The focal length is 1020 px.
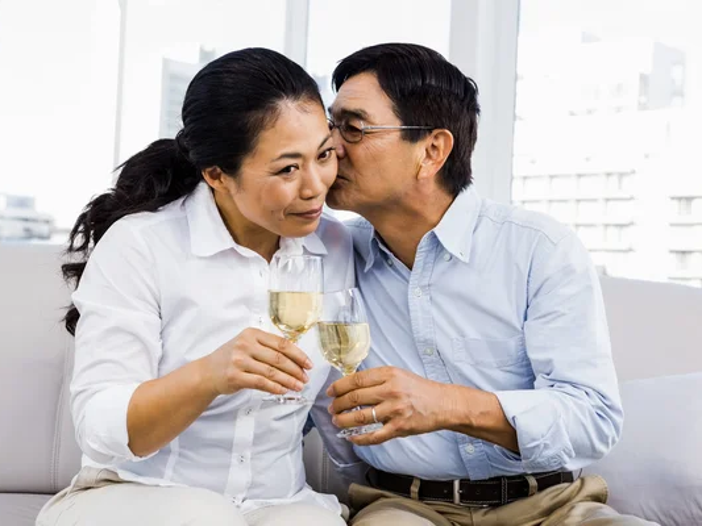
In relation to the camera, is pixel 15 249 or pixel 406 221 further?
pixel 15 249

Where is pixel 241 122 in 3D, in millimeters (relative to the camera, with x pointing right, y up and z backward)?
(-191, 246, -1784)

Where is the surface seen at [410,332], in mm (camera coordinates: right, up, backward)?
(118, -137, -2016)

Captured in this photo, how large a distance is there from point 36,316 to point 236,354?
1.01 m

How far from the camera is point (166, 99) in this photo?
506 cm

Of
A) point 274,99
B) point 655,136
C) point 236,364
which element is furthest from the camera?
point 655,136

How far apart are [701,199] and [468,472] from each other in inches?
67.3

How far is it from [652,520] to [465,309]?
22.4 inches

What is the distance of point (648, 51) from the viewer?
3.46m

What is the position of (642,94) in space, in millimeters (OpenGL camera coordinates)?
(1002, 582, -3487)

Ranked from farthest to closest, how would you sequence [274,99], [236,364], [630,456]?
1. [630,456]
2. [274,99]
3. [236,364]

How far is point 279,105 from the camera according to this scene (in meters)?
1.78

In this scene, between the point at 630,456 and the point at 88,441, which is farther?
the point at 630,456

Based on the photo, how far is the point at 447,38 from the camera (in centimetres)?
406

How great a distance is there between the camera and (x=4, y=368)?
2.29 m

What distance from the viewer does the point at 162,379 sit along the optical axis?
161 cm

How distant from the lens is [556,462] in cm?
182

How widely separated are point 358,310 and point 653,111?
2178 millimetres

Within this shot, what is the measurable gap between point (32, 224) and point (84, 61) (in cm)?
85

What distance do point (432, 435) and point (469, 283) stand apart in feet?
1.00

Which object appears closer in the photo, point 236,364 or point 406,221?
point 236,364

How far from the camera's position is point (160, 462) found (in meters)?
1.78

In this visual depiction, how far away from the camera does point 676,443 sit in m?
2.07
